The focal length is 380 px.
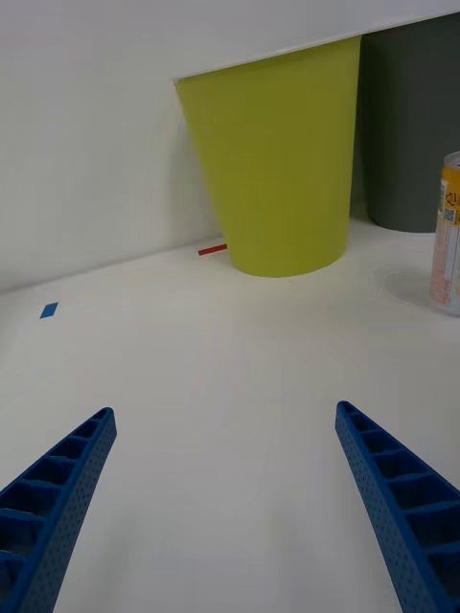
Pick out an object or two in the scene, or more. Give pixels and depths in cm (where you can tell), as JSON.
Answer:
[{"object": "gray bin", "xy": [413, 125], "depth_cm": 41.5}, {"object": "can", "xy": [447, 235]}, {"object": "light green bin", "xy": [278, 164], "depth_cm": 37.9}]

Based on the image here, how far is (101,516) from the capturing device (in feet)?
0.748

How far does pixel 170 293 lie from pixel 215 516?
0.309m

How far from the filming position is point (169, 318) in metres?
0.431

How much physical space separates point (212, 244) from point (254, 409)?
14.14 inches

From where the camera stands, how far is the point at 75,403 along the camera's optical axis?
331mm

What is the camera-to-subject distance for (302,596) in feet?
0.566

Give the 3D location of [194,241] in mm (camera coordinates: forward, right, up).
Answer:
(608, -56, 108)

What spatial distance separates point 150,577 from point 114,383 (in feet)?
0.592

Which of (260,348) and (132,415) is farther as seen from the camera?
(260,348)

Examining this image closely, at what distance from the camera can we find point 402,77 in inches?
15.37

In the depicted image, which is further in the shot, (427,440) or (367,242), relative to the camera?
(367,242)

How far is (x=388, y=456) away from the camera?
11.5 centimetres

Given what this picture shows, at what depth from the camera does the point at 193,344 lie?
37.6cm

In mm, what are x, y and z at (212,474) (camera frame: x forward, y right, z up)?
(239, -10, -106)

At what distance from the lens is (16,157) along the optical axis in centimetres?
49.8

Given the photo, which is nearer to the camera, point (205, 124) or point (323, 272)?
point (205, 124)

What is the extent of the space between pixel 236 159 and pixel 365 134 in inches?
8.05
